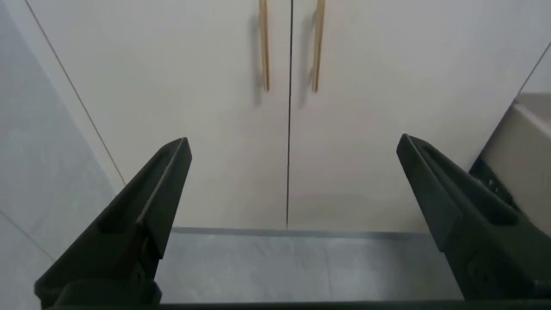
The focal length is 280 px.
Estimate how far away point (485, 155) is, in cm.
59.4
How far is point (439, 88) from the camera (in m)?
0.48
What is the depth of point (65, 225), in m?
0.54
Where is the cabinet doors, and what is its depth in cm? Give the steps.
Pixel: (387, 128)
Edge pixels: (292, 116), (503, 116)
Span in pixels = 503 - 292 = 211 px
Physical span ≈ 39.9 cm
Distance from the camera = focal length × physical span / span in pixels = 280 × 39.9 / 211 = 52.9 cm
